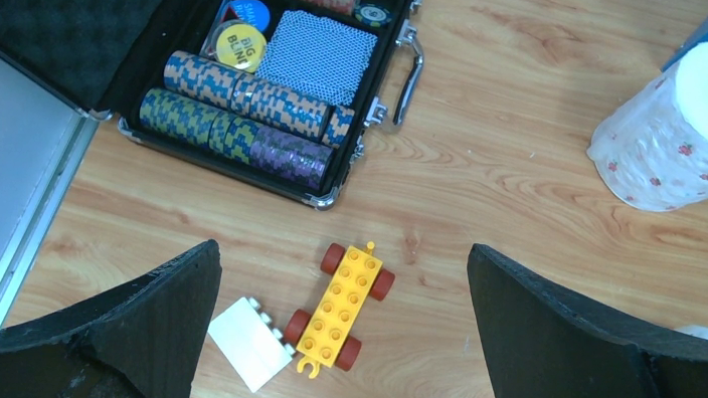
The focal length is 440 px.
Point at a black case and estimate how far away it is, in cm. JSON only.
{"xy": [86, 19], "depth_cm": 35.9}
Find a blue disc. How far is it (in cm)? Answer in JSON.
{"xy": [252, 11], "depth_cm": 45.0}
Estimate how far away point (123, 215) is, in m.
0.397
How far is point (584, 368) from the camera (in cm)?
8.1
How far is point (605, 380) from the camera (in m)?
0.074
